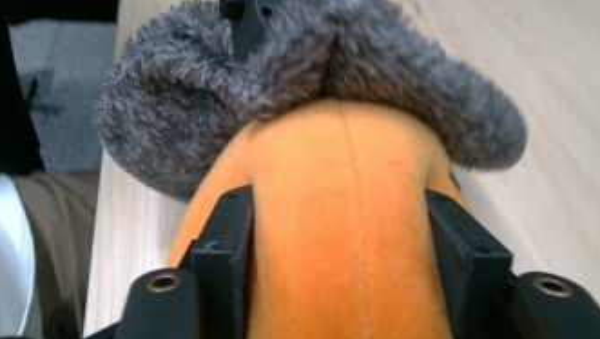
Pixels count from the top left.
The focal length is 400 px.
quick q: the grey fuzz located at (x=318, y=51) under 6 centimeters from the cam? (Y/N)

N

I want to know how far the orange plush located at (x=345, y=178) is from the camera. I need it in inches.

Its depth is about 3.3 inches.

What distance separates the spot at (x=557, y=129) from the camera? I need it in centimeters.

Maybe 26.9 centimeters.

